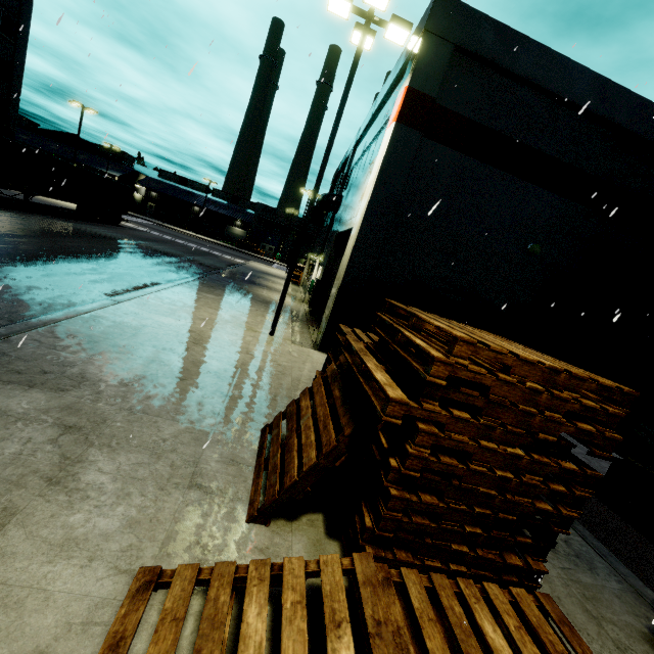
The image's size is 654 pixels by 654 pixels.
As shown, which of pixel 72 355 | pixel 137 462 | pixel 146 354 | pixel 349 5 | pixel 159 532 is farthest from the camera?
pixel 349 5

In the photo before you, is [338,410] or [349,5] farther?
[349,5]

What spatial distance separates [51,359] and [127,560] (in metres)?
4.07

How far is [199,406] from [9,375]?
2582mm

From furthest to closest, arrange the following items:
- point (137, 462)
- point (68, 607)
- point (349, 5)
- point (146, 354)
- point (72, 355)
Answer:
point (349, 5), point (146, 354), point (72, 355), point (137, 462), point (68, 607)

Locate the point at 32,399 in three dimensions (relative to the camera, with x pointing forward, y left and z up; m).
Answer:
(4.31, 3.88, -0.95)

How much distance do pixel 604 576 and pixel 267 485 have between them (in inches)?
198

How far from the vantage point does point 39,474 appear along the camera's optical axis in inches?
130

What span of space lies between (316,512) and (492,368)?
2.73 meters

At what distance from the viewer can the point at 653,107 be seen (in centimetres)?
1041

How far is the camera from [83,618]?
2.33 m

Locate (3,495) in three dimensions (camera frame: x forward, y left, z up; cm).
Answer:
(298, 295, -153)

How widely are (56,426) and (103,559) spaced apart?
2.03 m

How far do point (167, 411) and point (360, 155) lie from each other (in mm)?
16530

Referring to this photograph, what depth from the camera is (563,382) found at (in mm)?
2896

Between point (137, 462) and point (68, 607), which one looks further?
point (137, 462)

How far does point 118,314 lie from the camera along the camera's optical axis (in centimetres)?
830

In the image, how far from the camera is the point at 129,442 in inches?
162

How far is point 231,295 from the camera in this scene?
15453mm

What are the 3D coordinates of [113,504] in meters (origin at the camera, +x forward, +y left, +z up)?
(3.25, 2.12, -1.76)

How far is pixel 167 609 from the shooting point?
2.38 m

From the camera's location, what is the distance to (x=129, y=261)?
55.2ft

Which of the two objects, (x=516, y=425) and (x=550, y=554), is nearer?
(x=516, y=425)
